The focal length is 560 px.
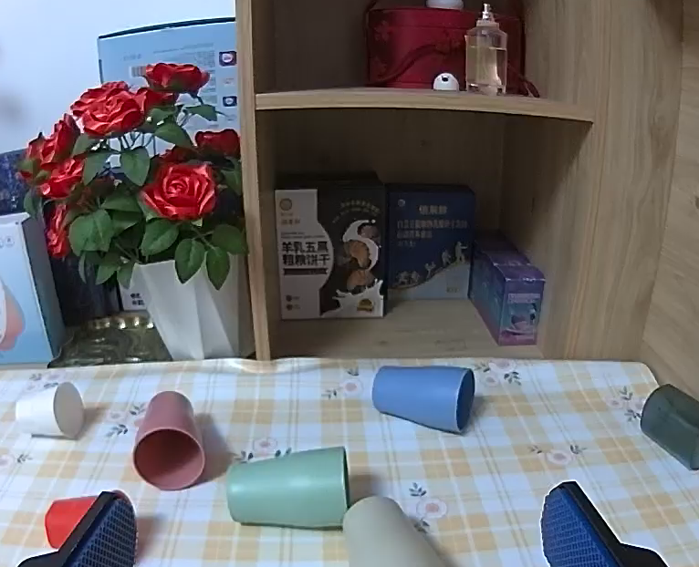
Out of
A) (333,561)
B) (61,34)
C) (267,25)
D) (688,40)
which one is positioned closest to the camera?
(333,561)

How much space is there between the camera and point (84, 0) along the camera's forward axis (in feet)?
2.904

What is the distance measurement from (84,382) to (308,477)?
425mm

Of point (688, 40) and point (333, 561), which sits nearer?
point (333, 561)

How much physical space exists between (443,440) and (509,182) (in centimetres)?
55.0

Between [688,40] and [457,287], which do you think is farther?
[457,287]

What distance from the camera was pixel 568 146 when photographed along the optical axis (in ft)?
2.399

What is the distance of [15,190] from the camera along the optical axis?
2.727 feet

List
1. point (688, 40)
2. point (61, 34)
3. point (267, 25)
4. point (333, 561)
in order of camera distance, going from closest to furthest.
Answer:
point (333, 561) → point (688, 40) → point (267, 25) → point (61, 34)

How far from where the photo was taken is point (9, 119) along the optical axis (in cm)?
95.6

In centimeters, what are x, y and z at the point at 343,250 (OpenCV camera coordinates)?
(-1.0, -5.4, 92.2)

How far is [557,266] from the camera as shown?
800 millimetres

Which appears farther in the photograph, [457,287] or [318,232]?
[457,287]

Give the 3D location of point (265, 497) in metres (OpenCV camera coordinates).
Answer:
(-0.073, 0.184, 0.462)

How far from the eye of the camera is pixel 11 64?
914 millimetres

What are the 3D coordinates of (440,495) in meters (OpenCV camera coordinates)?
(0.091, 0.208, 0.526)

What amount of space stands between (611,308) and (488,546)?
43.1 centimetres

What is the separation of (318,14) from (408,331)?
22.53 inches

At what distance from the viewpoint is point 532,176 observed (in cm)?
87.5

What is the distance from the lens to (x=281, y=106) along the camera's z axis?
625 millimetres

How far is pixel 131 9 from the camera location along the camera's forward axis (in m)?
0.901

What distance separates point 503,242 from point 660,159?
36.4 centimetres

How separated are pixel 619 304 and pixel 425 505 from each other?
1.420 feet
